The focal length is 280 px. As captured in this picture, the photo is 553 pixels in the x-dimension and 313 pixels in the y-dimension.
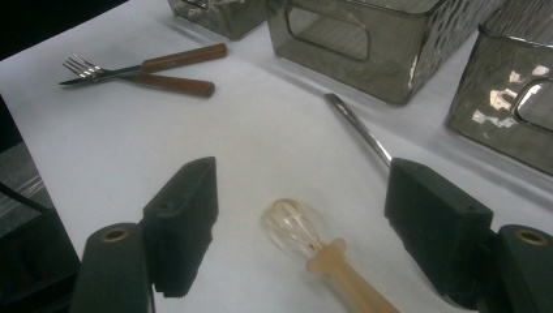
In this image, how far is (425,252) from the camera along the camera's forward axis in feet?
0.257

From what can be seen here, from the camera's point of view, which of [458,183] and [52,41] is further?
[52,41]

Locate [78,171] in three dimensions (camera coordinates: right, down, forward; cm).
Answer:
(-17.3, 1.3, 24.6)

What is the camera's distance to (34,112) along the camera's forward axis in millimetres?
312

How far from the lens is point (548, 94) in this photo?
14.6 cm

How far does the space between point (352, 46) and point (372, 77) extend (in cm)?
3.0

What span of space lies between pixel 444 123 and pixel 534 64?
73mm

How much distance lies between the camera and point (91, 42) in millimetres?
395

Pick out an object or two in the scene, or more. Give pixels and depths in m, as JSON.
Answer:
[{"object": "small whisk", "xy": [300, 230], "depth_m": 0.180}, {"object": "long metal utensil", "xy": [359, 128], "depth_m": 0.218}]

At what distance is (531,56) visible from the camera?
14.0 centimetres

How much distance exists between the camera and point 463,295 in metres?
0.070

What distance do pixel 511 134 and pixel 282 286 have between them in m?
0.166

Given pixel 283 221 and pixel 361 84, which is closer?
pixel 283 221

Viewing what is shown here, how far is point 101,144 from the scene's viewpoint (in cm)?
26.2

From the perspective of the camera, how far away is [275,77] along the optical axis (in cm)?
27.8

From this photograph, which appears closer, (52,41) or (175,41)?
(175,41)

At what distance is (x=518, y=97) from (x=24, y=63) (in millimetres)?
542

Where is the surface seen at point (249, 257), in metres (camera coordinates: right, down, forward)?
(-0.016, 0.062, 0.175)
